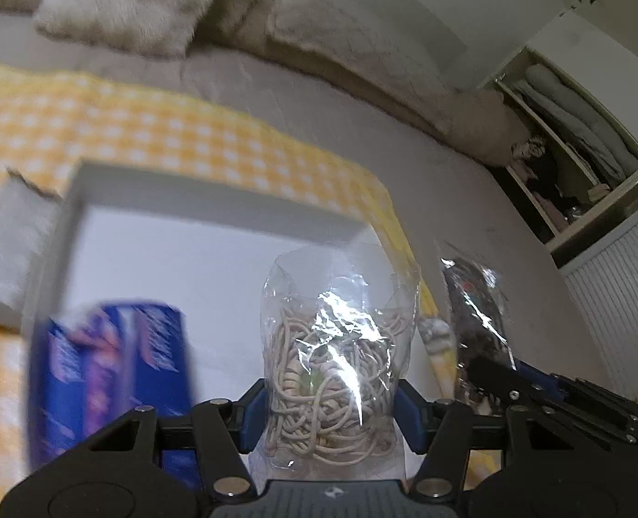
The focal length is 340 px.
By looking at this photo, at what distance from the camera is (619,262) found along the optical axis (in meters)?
0.90

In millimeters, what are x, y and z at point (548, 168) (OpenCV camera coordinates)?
(1032, -454, 1277)

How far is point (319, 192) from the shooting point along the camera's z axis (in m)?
0.48

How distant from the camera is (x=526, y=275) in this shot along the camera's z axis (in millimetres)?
829

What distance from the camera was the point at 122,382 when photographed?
0.466ft

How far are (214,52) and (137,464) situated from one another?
0.78 m

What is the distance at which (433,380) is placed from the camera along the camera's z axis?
29.2 centimetres

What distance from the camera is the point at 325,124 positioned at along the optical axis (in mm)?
654

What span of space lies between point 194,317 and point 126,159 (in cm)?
20.3

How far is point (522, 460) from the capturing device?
55 mm

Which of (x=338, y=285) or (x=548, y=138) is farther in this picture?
(x=548, y=138)

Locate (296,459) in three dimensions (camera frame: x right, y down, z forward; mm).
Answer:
(-9, 76, 115)

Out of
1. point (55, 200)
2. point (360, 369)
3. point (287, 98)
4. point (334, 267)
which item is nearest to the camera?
point (360, 369)

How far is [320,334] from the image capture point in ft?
0.42

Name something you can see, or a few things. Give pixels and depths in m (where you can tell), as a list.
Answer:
- blue packet [113,376]: 0.145 m
- grey padded envelope [8,256]
- white box [214,192]: 0.304 m
- open cupboard [578,141]: 1.029 m

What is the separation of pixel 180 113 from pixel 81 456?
45.3 centimetres

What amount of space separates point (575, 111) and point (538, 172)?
34.7 centimetres

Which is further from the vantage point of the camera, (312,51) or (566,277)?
(566,277)
